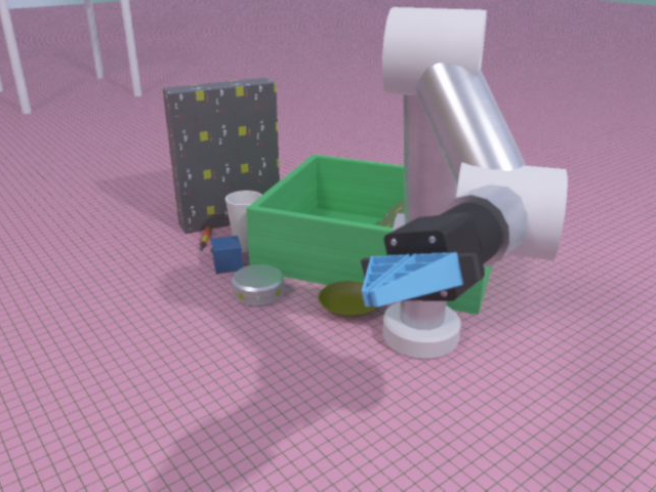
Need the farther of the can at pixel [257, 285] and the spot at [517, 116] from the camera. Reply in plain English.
Of the can at pixel [257, 285] and the spot at [517, 116], the more distant from the viewpoint is the spot at [517, 116].

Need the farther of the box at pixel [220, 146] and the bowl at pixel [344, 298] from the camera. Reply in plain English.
Of the box at pixel [220, 146] and the bowl at pixel [344, 298], the more distant from the viewpoint is the box.

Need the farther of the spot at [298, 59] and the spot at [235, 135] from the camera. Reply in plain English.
Of the spot at [298, 59] and the spot at [235, 135], the more distant from the viewpoint is the spot at [298, 59].

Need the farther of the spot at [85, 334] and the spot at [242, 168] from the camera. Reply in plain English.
Of the spot at [85, 334] and the spot at [242, 168], the more distant from the viewpoint is the spot at [242, 168].

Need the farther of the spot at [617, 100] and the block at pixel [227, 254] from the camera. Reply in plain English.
Of the spot at [617, 100] and the block at pixel [227, 254], the more distant from the viewpoint is the spot at [617, 100].

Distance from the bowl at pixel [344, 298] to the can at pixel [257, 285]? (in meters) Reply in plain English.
From the can at pixel [257, 285] to the bowl at pixel [344, 298] it is 0.143 m.

